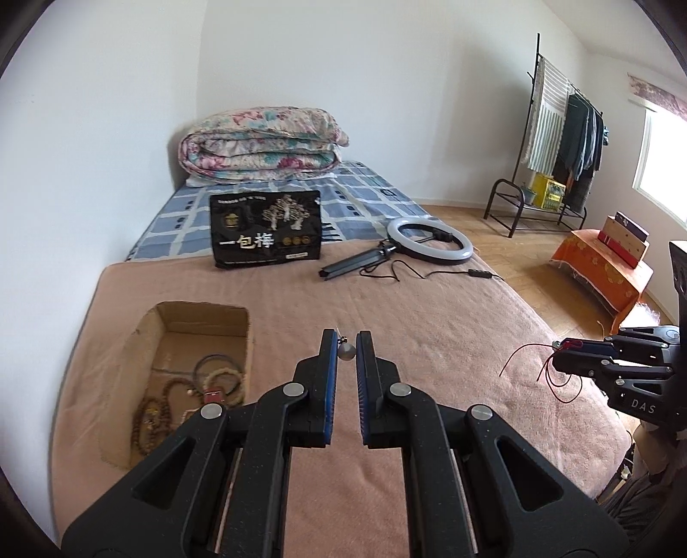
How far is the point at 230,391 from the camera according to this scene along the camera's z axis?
0.302 meters

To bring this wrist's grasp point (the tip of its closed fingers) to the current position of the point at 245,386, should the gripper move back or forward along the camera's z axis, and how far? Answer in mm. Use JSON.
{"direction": "forward", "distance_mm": 132}

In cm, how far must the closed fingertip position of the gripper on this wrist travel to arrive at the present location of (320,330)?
30.3

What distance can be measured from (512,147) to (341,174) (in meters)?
1.774

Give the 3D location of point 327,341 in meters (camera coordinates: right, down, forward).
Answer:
(-0.007, 0.030, 0.109)

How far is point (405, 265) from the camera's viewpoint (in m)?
0.613

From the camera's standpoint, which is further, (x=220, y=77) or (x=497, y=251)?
(x=497, y=251)

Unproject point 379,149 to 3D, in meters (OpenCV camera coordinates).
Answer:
(0.234, -0.813, 1.633)

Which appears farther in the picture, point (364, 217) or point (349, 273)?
point (364, 217)

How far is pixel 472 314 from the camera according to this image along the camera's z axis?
488mm

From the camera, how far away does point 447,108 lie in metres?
1.556

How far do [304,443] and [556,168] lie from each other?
276.1 cm

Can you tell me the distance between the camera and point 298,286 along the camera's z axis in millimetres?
509

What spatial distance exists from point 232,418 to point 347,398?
0.943 ft

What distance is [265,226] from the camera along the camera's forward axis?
0.525 meters

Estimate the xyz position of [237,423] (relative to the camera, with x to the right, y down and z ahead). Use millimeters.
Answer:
(-34, 48, 69)

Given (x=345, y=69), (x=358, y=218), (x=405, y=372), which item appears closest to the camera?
(x=405, y=372)

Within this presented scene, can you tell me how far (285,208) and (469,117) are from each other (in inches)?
73.49

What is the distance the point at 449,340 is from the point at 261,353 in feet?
1.029

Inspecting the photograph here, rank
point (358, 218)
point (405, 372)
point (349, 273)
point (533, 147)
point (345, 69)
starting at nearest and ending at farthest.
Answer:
point (405, 372) < point (349, 273) < point (358, 218) < point (345, 69) < point (533, 147)

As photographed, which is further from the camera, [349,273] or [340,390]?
[349,273]

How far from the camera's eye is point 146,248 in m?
0.582

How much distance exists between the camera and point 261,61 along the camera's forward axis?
3.593 feet

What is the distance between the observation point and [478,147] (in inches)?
70.71

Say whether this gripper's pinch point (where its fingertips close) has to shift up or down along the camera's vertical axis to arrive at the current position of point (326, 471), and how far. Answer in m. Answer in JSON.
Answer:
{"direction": "down", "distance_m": 0.195}

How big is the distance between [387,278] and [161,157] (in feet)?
3.082

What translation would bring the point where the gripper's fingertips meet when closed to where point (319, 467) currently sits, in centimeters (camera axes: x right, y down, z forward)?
(-2.9, 19.1, 11.2)
